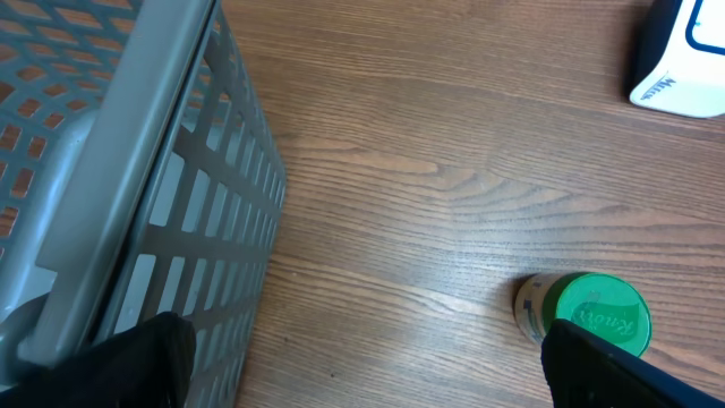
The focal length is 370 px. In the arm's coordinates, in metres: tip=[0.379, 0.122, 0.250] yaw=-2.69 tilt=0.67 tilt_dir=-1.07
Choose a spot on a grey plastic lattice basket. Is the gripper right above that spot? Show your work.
Grey plastic lattice basket: pixel (142, 181)
Spot straight below the gripper: (371, 299)
Error right in the image ~ -0.051 m
Error up in the image ~ 0.036 m
Image right, in the arm's axes = (cos(yaw), sin(yaw)) = (cos(-2.69), sin(-2.69)) = (-0.900, -0.436)
Image up, in the arm's axes = (-sin(yaw), cos(yaw)) = (0.436, -0.900)
Move = error right * image right + error up * image up = -0.051 * (-0.900, -0.436) + 0.036 * (0.436, -0.900) = (0.062, -0.010) m
Target = tip + move = (0.379, 0.122) + (0.062, -0.010) = (0.441, 0.112) m
Length of the move = sqrt(0.062**2 + (-0.010)**2) = 0.063 m
Lined up (within 0.02 m)? 0.063 >= 0.02, so no
